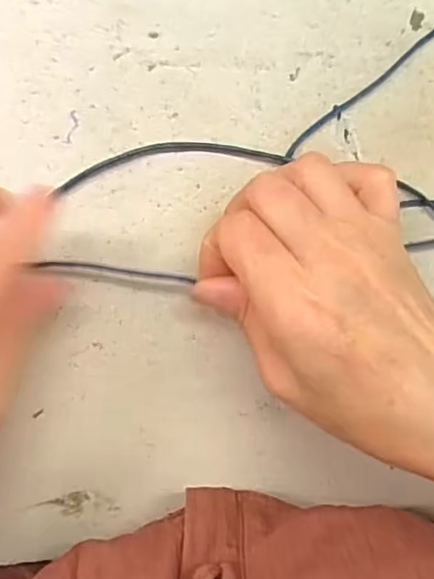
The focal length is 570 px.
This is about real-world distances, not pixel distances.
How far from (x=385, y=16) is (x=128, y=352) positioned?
197 mm

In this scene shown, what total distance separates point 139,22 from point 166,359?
0.153m

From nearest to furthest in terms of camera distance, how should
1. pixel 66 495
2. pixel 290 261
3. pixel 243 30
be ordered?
pixel 290 261 → pixel 243 30 → pixel 66 495

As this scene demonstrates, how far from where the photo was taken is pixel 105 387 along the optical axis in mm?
267

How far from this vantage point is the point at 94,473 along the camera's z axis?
0.276 metres

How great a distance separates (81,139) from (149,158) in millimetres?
31

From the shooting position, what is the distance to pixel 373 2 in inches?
10.07

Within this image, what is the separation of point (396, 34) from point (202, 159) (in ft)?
0.358

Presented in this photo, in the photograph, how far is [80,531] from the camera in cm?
27.9

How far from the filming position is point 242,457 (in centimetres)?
28.8

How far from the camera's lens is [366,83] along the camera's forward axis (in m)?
0.261

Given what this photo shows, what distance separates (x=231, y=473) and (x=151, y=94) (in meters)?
0.185

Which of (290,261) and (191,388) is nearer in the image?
(290,261)

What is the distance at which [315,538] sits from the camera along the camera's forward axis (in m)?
0.226

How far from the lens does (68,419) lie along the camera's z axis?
26.7 cm

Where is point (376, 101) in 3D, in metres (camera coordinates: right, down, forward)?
(0.075, -0.089, 0.265)

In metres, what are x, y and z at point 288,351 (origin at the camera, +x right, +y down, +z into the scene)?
(0.025, 0.022, 0.203)

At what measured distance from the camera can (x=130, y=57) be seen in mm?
239

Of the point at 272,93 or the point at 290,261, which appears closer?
the point at 290,261

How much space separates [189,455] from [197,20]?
20.3 cm

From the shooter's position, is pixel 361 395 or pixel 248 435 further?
pixel 248 435

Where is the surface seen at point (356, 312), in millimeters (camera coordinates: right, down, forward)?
(48, 8, 201)

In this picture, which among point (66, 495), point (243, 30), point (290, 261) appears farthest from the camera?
point (66, 495)
